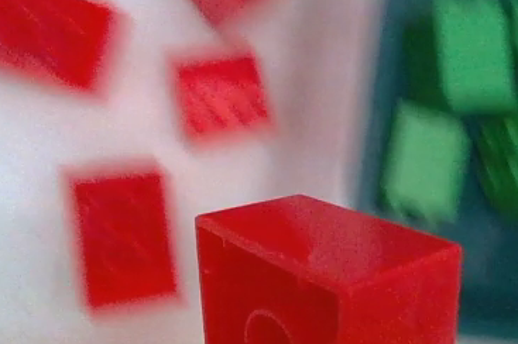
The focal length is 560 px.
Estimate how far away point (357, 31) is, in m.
0.23
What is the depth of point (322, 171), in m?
0.23
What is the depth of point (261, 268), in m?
0.07
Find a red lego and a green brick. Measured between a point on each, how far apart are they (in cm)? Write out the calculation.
Red lego: pixel (329, 301), depth ≈ 5.8 cm
Green brick: pixel (426, 160), depth ≈ 22.8 cm
Gap across the image ≈ 4.9 cm
Depth gap = 22.8 - 5.8 = 17.0 cm
Total distance = sqrt(gap across the image^2 + depth gap^2) = sqrt(4.9^2 + 17.0^2) = 17.7 cm
